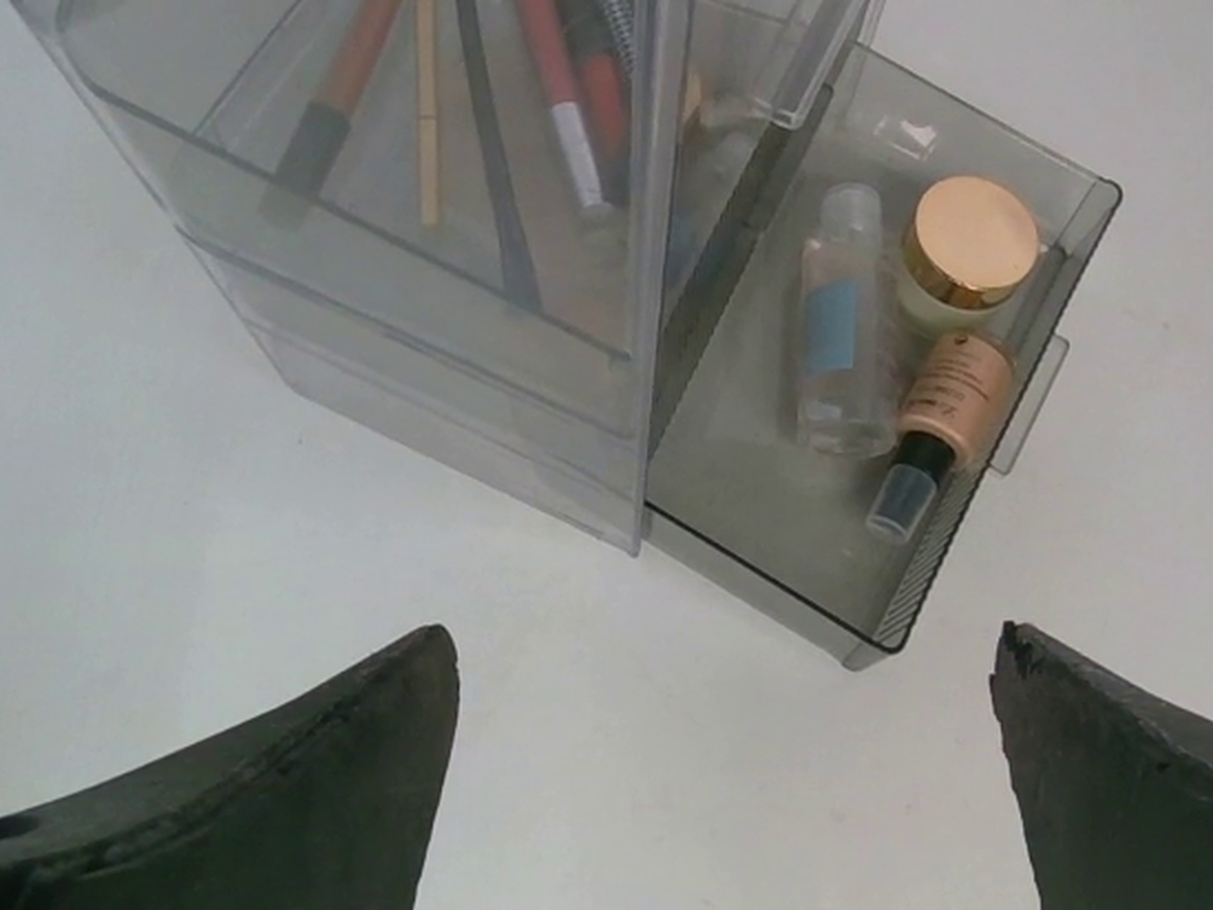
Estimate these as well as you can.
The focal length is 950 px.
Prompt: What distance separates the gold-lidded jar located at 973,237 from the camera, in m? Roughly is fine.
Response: 0.39 m.

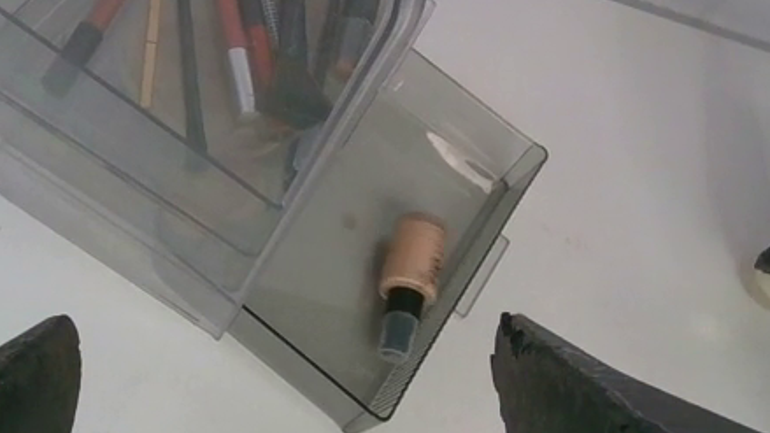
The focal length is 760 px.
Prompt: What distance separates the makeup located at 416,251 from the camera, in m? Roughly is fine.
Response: 0.50 m.

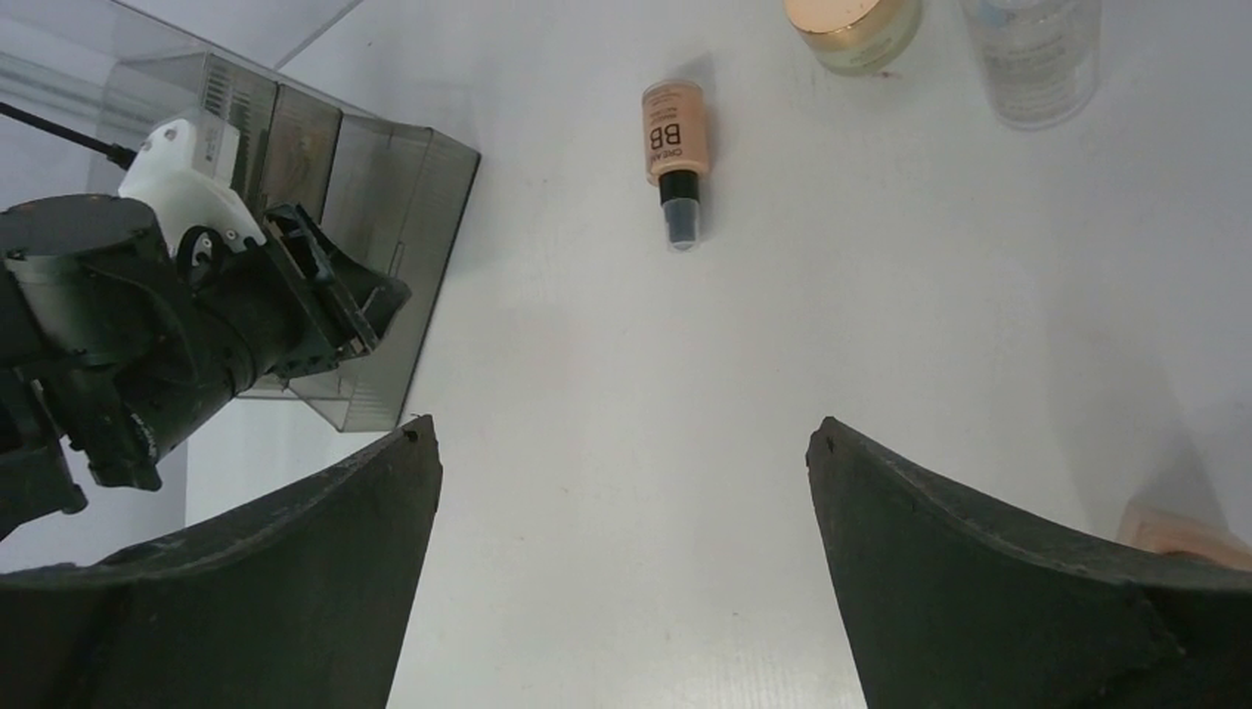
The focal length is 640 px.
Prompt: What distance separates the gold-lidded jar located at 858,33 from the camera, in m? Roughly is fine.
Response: 0.30 m.

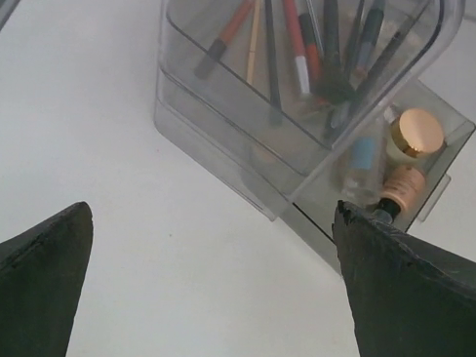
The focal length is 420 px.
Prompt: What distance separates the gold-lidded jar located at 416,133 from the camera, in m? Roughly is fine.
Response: 0.46 m.

